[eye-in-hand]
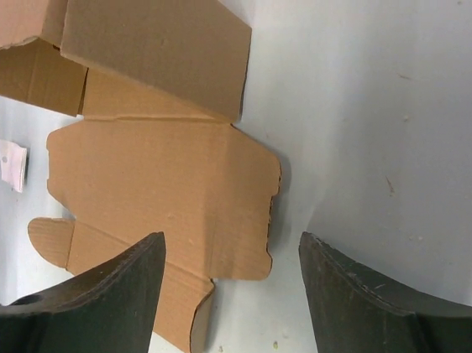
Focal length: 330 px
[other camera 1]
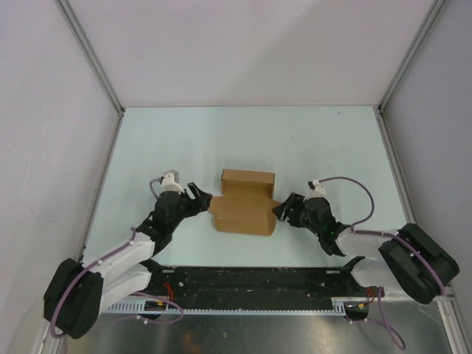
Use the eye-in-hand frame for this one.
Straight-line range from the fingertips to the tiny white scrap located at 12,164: 0.38 m.
